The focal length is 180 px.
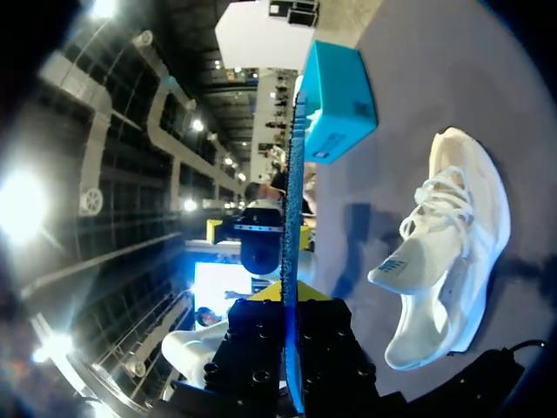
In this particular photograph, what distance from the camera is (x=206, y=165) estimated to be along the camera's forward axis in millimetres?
7233

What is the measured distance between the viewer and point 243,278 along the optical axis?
1822mm

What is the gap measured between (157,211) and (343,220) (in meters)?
6.23

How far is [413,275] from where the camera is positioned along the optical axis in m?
0.10

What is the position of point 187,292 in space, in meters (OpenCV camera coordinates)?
(-4.291, 3.250, 6.272)

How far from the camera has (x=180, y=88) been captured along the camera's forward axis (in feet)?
15.27

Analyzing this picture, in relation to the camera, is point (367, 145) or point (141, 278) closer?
point (367, 145)

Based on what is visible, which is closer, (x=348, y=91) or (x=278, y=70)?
(x=348, y=91)

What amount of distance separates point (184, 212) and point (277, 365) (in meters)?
7.63

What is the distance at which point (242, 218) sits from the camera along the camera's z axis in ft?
0.95

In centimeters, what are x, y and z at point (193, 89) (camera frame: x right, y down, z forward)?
(-397.3, -512.2, 544.2)

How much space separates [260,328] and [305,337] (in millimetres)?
19

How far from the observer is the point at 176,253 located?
588.1 cm

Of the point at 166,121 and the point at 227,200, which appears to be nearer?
the point at 166,121

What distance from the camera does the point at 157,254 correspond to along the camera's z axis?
4811mm

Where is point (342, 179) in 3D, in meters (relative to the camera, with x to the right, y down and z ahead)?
(0.176, -0.116, 0.597)

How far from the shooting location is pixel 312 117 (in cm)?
52.0

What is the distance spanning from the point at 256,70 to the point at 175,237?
23.040 feet

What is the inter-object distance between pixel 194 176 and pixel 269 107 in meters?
4.17

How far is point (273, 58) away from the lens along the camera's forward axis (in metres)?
4.02

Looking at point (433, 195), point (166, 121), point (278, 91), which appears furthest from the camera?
point (278, 91)

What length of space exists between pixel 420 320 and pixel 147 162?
628.8 centimetres

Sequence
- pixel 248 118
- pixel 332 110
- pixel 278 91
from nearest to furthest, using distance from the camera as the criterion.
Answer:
1. pixel 332 110
2. pixel 278 91
3. pixel 248 118
